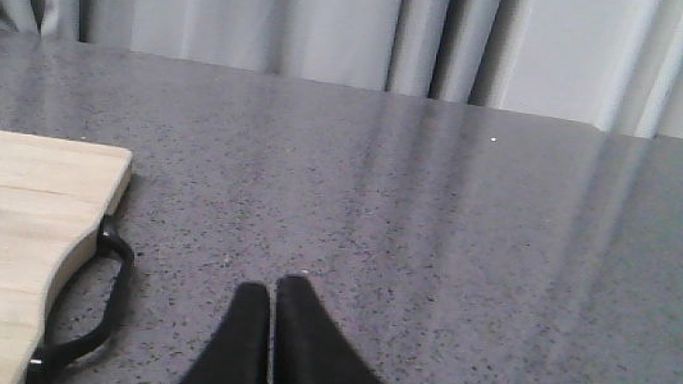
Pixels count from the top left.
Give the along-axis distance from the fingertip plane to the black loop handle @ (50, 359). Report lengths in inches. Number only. 3.1
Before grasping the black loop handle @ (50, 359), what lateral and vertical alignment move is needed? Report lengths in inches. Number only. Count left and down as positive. +3.0, +2.7
